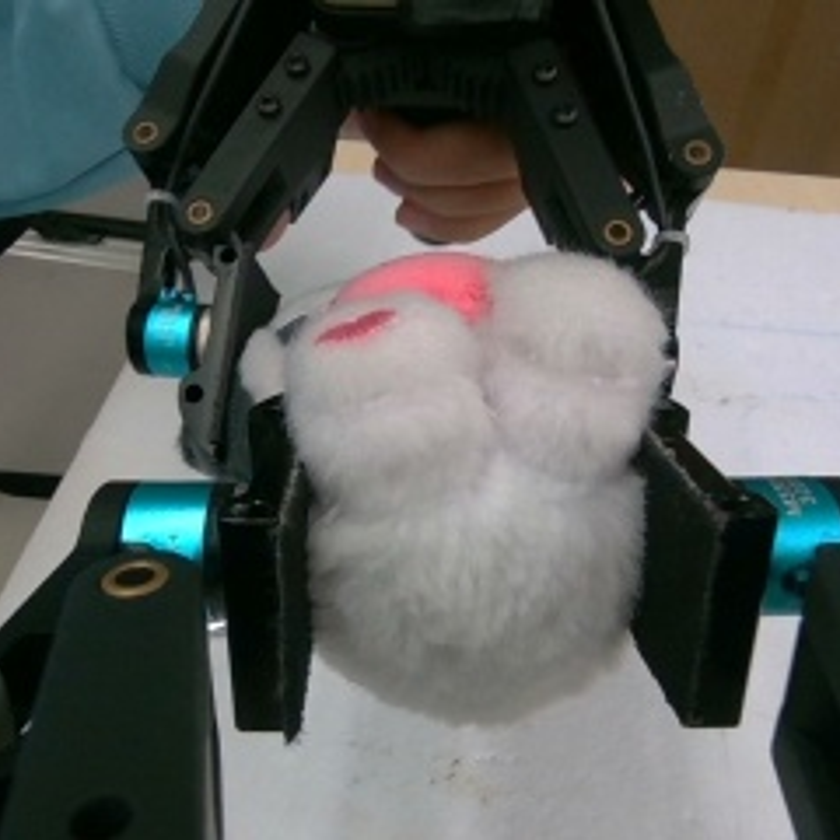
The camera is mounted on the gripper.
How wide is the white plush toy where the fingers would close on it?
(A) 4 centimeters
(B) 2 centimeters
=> (A) 4 centimeters
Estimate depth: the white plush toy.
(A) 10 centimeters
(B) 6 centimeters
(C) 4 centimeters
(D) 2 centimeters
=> (A) 10 centimeters
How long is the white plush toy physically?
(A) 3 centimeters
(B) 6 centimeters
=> (B) 6 centimeters
